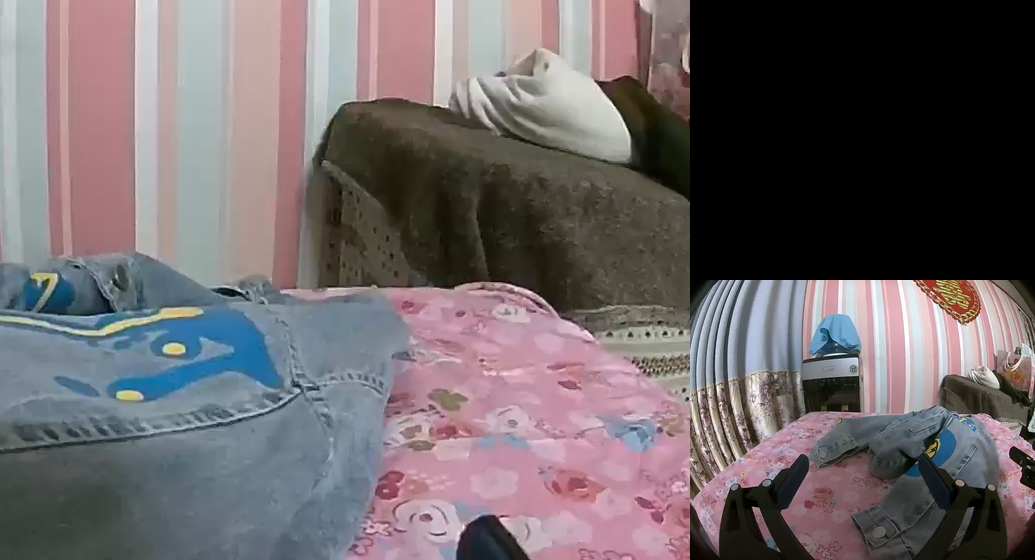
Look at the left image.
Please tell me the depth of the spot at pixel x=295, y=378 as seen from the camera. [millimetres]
~324 millimetres
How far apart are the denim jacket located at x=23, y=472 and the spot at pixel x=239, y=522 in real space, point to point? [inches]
~3.1 inches
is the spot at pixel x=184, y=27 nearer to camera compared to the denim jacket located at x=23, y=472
No
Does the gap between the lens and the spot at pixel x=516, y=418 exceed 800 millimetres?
No
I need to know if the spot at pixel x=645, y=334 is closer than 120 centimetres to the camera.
Yes
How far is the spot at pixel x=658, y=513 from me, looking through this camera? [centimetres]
~27.9 centimetres
